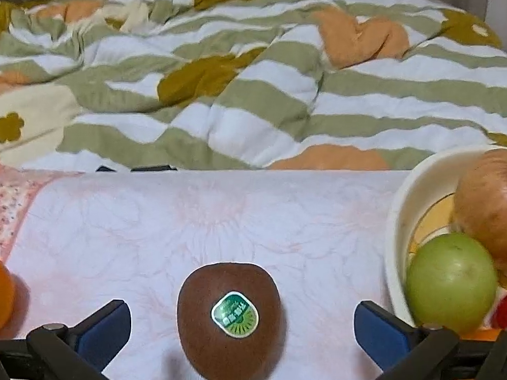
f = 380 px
**Question:** If you start at the cream bowl @ [399, 227] and move toward the green sticker in the picture, do you go down or up?
**Answer:** down

**Question:** The green sticker is the target. Which way does the cream bowl @ [399, 227] have to move in the image to reach it, right or left?
**Answer:** left

**Question:** Is a gripper opening of 2 in wide enough to fit around the green sticker?
**Answer:** yes

